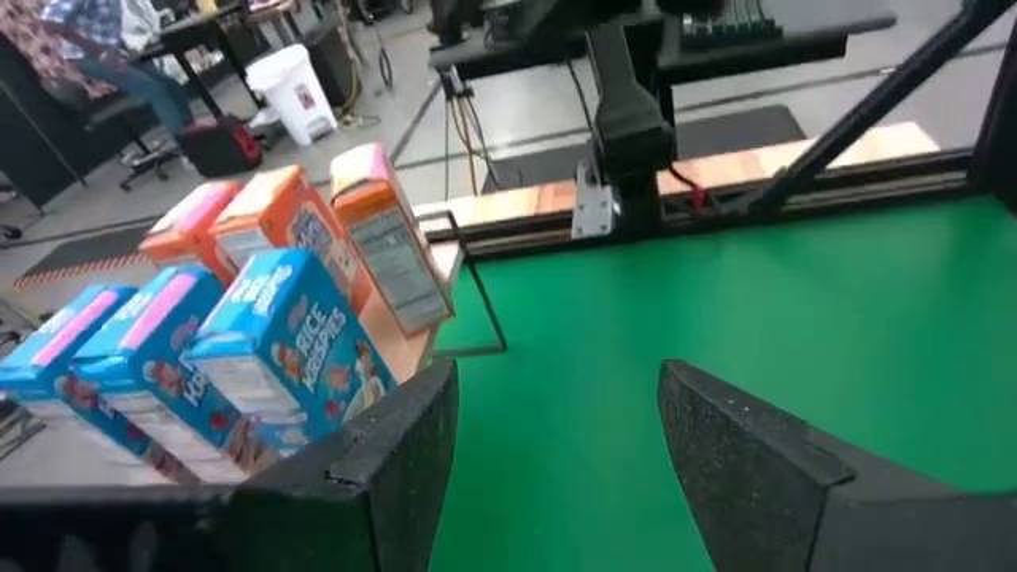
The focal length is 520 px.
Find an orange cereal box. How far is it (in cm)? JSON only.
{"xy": [372, 212], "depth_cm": 32.6}
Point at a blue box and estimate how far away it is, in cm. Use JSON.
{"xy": [58, 398], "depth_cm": 27.0}
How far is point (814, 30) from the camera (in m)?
0.825
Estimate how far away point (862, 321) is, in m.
0.465
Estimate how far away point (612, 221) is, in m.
0.644
